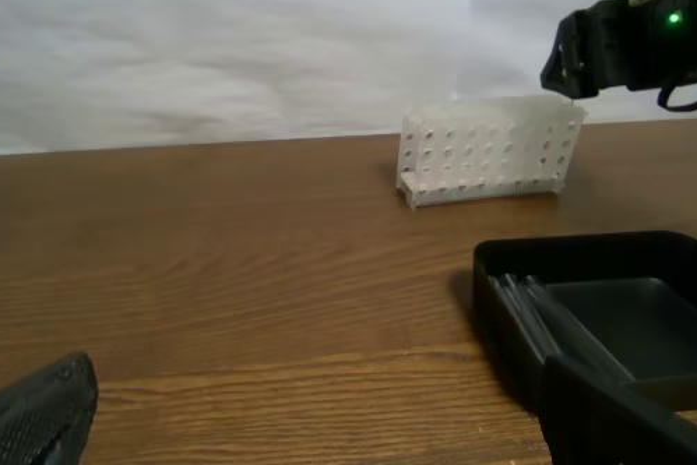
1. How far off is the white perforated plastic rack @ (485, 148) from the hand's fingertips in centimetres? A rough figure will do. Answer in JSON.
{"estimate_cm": 42}
